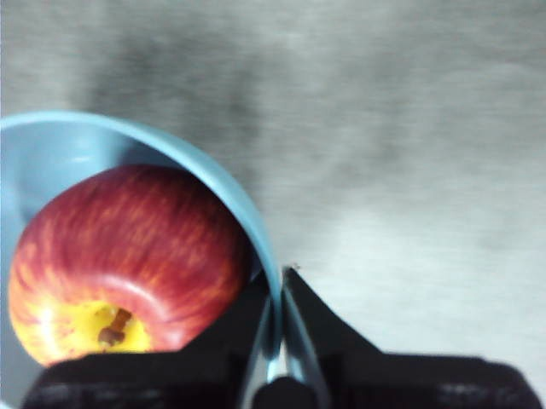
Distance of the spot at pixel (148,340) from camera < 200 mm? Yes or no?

yes

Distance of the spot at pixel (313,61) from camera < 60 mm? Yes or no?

no

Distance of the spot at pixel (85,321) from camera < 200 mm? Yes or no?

yes

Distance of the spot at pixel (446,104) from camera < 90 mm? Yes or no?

no

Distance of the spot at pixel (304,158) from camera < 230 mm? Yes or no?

yes

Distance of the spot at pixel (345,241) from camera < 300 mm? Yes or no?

yes

